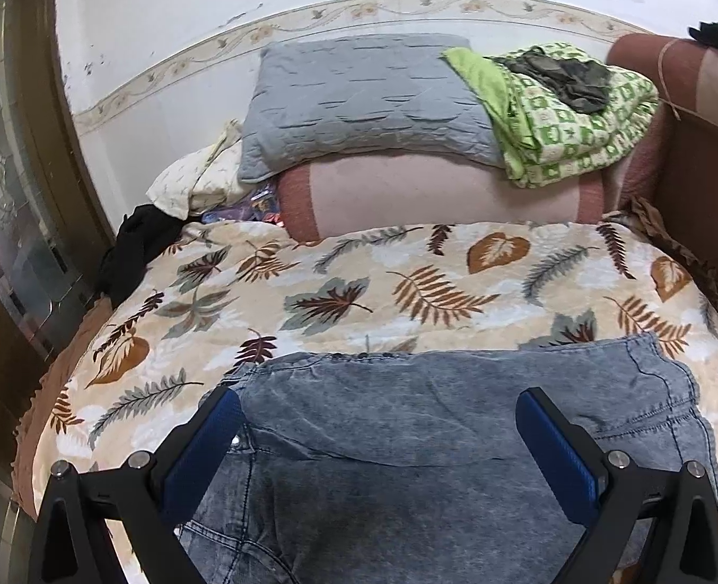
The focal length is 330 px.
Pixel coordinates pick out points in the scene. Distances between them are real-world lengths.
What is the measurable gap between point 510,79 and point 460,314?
50.5cm

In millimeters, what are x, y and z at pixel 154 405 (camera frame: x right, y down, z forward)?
(-315, 171, 403)

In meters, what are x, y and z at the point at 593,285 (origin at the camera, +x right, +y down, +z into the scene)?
(0.406, -0.012, 0.460)

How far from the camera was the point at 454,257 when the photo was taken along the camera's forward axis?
598mm

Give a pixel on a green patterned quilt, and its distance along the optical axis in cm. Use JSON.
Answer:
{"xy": [571, 117], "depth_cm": 46.6}

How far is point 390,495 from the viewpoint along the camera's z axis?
27.0cm

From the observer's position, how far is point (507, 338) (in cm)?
42.1

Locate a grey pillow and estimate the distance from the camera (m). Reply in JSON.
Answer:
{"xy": [361, 102], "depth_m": 0.601}

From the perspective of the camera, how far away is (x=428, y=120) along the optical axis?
1.915 ft

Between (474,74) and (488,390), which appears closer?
(488,390)

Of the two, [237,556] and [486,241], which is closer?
[237,556]

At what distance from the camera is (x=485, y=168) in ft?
2.062

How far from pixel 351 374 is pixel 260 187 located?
21.77 inches

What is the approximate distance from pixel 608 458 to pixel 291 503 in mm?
283

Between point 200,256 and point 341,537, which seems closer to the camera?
point 341,537

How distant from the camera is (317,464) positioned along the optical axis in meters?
0.294

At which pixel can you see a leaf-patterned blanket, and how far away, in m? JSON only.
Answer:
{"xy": [377, 293], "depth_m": 0.546}

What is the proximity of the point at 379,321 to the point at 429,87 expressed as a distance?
50.2 cm

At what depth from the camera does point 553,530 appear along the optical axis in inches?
8.13

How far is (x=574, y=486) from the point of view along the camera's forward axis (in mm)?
62
